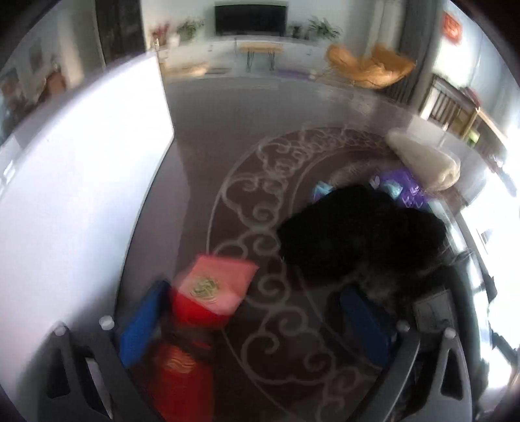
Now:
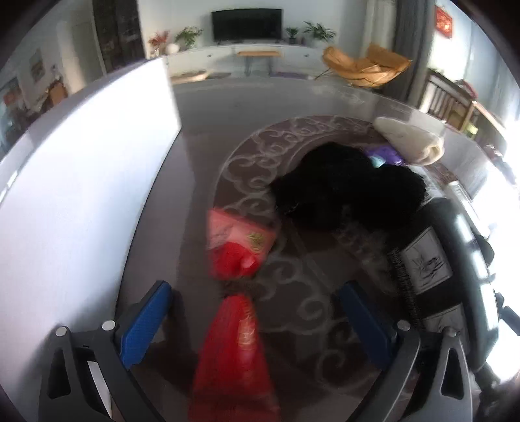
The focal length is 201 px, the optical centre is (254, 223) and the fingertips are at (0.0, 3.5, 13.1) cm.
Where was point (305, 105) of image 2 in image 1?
[311, 112]
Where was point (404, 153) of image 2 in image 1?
[418, 175]
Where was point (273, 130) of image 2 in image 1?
[279, 145]
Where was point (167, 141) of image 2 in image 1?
[161, 152]
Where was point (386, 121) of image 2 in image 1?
[399, 137]
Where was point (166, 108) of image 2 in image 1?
[160, 112]
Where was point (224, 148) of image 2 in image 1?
[224, 163]
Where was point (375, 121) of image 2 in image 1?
[387, 136]
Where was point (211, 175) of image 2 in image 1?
[208, 198]
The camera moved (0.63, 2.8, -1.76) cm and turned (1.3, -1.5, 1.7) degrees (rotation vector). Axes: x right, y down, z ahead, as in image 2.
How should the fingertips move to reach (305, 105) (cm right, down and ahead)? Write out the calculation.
Match in image 1: (311, 112)
Lens distortion: too large to triangulate
Depth by eye ≈ 24.5 cm
Right of the camera ≈ 7.2 cm
Down from the camera ≈ -17.0 cm
Offset = (right, down, depth) − fingertips = (7.2, -17.0, 24.5) − (0.0, 3.5, 13.1) = (7.2, -20.5, 11.4) cm
Between the fingers? no
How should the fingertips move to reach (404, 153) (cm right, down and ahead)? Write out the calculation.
Match in image 1: (418, 175)
Lens distortion: too large to triangulate
Depth by eye ≈ 16.8 cm
Right of the camera ≈ 16.9 cm
Down from the camera ≈ -8.0 cm
Offset = (right, down, depth) − fingertips = (16.9, -8.0, 16.8) − (0.0, 3.5, 13.1) = (16.9, -11.5, 3.7) cm
Between the fingers? no
